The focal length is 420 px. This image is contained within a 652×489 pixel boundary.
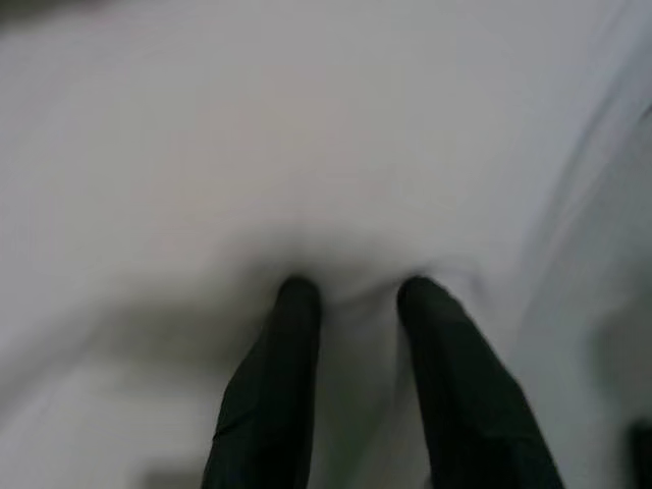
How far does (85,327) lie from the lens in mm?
93

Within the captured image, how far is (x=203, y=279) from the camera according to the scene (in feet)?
0.32

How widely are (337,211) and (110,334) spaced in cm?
5.9

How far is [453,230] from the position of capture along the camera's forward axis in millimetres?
106

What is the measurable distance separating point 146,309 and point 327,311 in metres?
0.04

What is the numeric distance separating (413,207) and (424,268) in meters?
0.02

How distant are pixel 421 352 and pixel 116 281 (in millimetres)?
69

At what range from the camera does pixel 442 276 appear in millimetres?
107

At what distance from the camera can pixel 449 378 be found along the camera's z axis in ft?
0.22

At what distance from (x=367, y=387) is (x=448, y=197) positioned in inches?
2.03

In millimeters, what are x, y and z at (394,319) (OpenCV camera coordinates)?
(17, 19, 106)

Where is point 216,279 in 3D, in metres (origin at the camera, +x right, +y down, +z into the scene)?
(-0.026, 0.008, 0.097)

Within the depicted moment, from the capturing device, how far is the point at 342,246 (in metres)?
0.10

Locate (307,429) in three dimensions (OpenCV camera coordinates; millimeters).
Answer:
(-3, 29, 66)

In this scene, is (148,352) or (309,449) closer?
(309,449)

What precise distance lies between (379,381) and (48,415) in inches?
2.91

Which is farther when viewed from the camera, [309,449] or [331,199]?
[331,199]

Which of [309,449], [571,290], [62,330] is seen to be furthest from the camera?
[571,290]

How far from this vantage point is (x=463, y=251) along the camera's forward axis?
10.7 centimetres

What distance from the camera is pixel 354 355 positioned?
4.11 inches

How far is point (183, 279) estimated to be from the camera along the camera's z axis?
0.10 m

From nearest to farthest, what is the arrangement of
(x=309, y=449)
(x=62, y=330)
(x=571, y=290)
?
(x=309, y=449), (x=62, y=330), (x=571, y=290)
